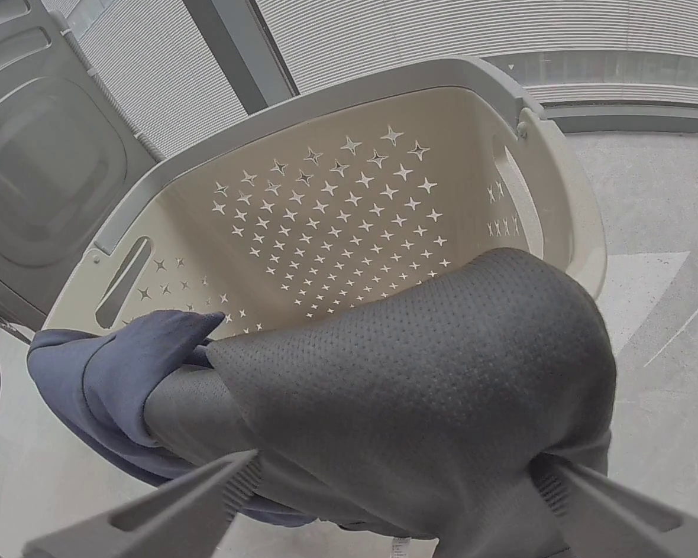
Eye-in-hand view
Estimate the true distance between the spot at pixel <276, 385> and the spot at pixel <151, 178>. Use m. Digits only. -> 0.350
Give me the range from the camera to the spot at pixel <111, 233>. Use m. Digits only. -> 0.284
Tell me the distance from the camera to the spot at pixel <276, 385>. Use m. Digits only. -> 0.075
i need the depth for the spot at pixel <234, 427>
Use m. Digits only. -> 0.118
